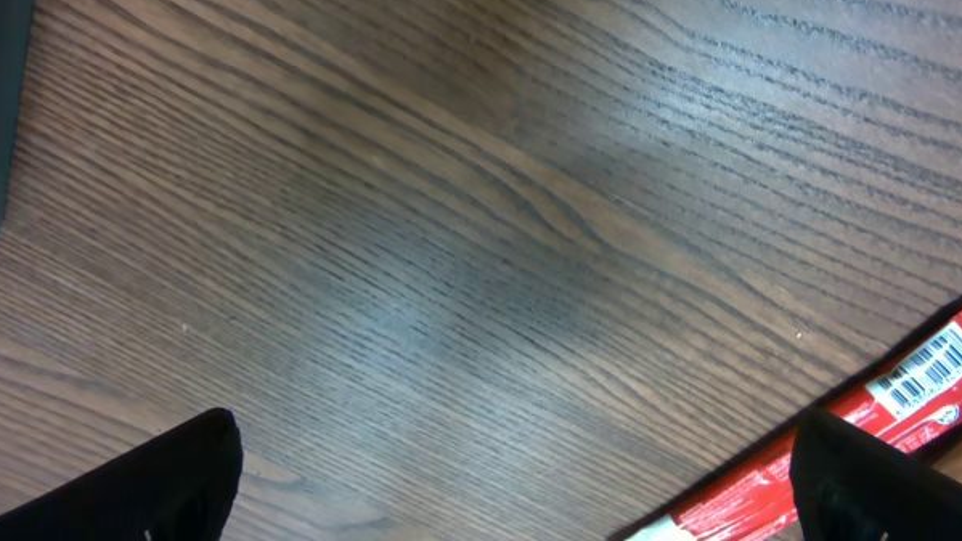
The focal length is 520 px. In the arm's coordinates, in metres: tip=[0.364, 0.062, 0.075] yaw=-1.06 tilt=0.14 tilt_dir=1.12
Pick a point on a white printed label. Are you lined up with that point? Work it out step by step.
White printed label: at (940, 363)
Going straight down, the gripper lands at: (525, 272)
Error right in the image ≈ 0.133 m
Error up in the image ≈ -0.023 m
Image right, in the arm's axes = (cos(yaw), sin(yaw)) = (cos(-1.06), sin(-1.06)) = (0.489, -0.872)
Image up, in the arm's axes = (-sin(yaw), cos(yaw)) = (0.872, 0.489)
Move = error right × image right + error up × image up = 0.133 × (0.489, -0.872) + (-0.023) × (0.872, 0.489) = (0.045, -0.127) m
New position = tip + move = (0.364, 0.062) + (0.045, -0.127) = (0.409, -0.065) m
Length of the move = √(0.045² + (-0.127)²) = 0.135 m
Lined up (within 0.02 m)? 0.135 ≥ 0.02, so no
